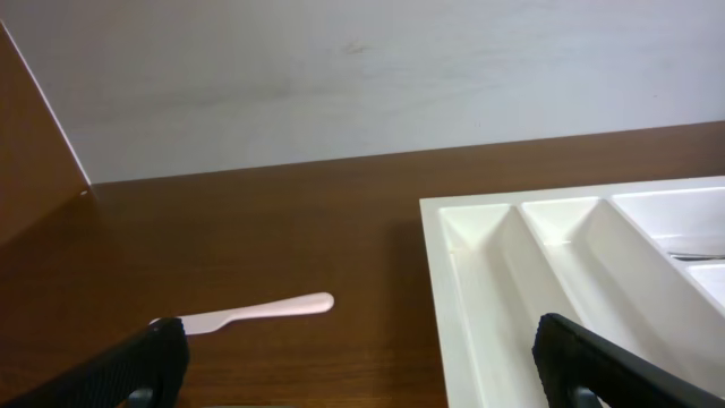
What's the distance from my viewpoint to the spot at (528, 70)?
a. 21.3 in b. 9.8 in
Answer: a
Tell me if the spot at (589, 296) is nearer to the camera than 5 in.
a. No b. Yes
Answer: a
Looking at this photo, what's the depth of the spot at (465, 205)?
a. 7.9 in b. 14.1 in
Answer: b
Report the depth value at the spot at (565, 67).
a. 21.1 in b. 44.1 in c. 14.6 in d. 30.5 in
Answer: a
what is distance of the spot at (2, 184) to the camera
a. 19.7 in b. 10.7 in c. 36.3 in
Answer: a
What's the depth to the spot at (252, 306)?
a. 13.3 in b. 6.3 in c. 3.0 in d. 28.1 in
Answer: a
How far away from the viewer does the spot at (376, 78) sit?
a. 21.6 in b. 43.9 in
Answer: a
